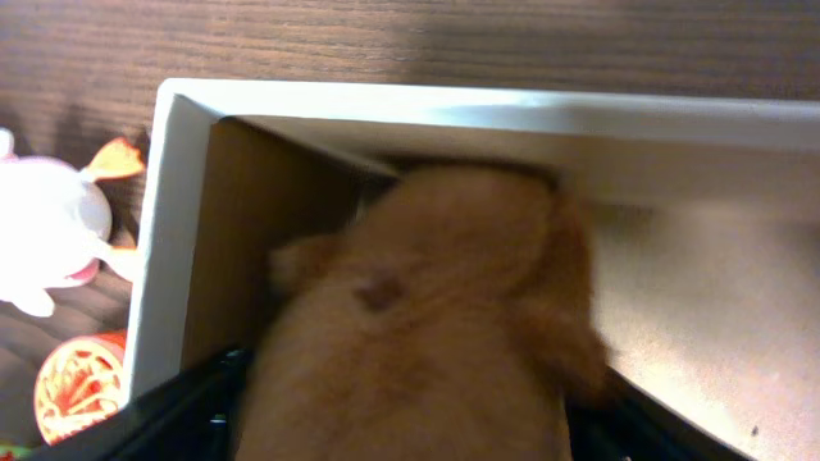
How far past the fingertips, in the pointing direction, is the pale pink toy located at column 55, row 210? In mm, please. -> Still 80mm.
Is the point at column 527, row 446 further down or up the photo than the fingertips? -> In the photo, the point at column 527, row 446 appears further down.
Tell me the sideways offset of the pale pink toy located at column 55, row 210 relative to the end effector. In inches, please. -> Probably 5.6in to the left.
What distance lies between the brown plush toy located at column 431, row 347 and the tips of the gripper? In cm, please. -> Close to 2.8cm.
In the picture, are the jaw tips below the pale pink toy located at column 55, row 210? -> Yes.
